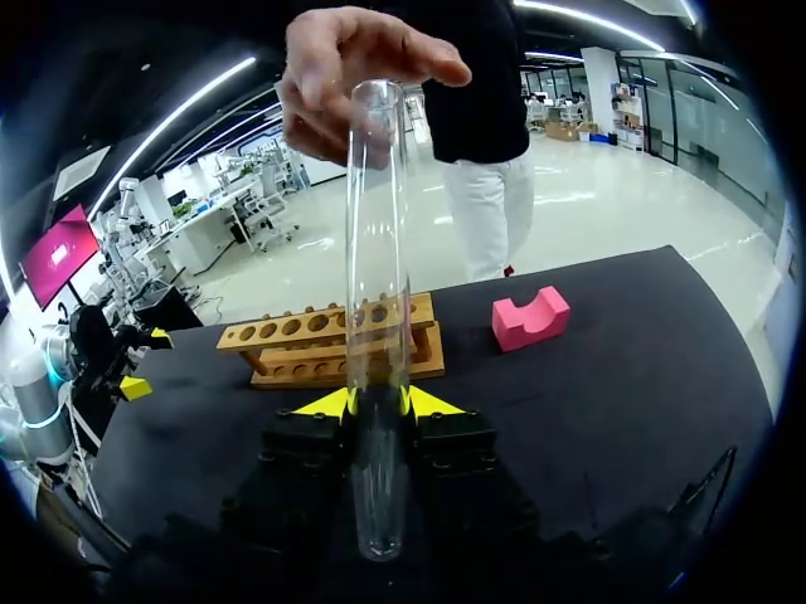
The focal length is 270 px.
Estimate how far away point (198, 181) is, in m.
4.810
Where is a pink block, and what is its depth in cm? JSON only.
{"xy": [519, 327], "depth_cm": 23.5}
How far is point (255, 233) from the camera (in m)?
3.253
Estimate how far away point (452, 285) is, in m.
1.598
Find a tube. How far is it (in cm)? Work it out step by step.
Pixel: (379, 296)
Opposite edges: (346, 320), (409, 320)
Apparent span = 409 − 346 = 63 px
Physical span ≈ 2.1 cm
Distance from the camera = focal length × physical span ÷ apparent span = 270 × 2.1 ÷ 63 = 9.0 cm
